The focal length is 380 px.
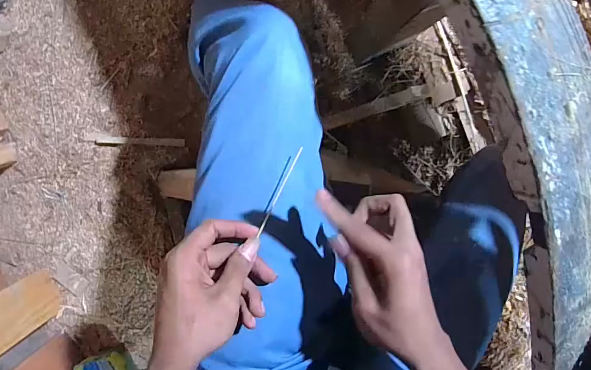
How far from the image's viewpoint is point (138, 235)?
0.773 metres

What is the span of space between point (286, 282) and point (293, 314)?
0.033 metres

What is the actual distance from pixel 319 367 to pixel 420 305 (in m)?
0.128

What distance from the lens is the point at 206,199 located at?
1.147 feet

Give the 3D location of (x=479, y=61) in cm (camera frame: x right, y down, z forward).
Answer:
(16.6, -10.8, 29.2)

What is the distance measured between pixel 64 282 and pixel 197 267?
700 millimetres

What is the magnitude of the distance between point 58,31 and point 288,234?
32.32 inches

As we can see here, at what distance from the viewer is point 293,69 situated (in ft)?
1.186

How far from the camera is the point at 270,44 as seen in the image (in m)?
0.356

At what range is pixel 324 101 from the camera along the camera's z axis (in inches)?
30.28

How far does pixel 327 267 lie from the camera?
15.11 inches

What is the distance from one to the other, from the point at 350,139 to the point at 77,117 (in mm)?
613

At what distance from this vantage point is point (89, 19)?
0.754m

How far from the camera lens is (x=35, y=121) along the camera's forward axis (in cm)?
74.1

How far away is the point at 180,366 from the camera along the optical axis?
261 mm

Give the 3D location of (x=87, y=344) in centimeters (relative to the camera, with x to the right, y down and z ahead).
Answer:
(-52.6, 41.7, 80.0)

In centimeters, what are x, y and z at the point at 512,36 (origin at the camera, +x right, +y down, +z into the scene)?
(18.5, -12.2, 25.7)
